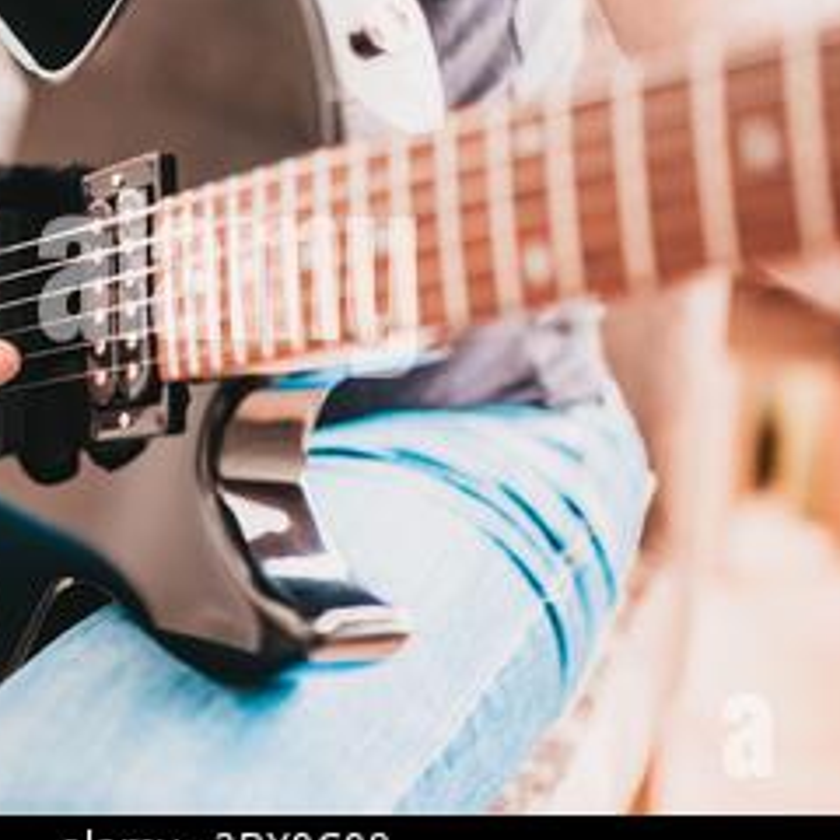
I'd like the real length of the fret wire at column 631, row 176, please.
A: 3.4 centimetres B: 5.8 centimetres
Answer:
B
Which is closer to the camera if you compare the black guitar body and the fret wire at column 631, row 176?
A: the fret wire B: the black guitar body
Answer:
A
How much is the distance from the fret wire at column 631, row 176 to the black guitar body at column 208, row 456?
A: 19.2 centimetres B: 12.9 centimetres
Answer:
A
